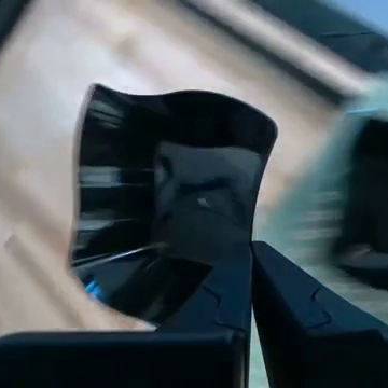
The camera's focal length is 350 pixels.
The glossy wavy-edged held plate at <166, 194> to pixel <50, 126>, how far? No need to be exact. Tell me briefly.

0.43 m or so.

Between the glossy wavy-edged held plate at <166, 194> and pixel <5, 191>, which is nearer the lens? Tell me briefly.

The glossy wavy-edged held plate at <166, 194> is closest.

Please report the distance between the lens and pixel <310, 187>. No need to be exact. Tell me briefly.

Maybe 0.36 m.

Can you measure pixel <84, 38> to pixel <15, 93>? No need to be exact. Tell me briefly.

They're about 0.14 m apart.

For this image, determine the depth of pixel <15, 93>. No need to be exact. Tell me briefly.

0.55 m or so.

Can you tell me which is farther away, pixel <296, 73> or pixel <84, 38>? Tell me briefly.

Probably pixel <84, 38>.

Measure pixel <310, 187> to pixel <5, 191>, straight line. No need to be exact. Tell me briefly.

About 0.44 m.

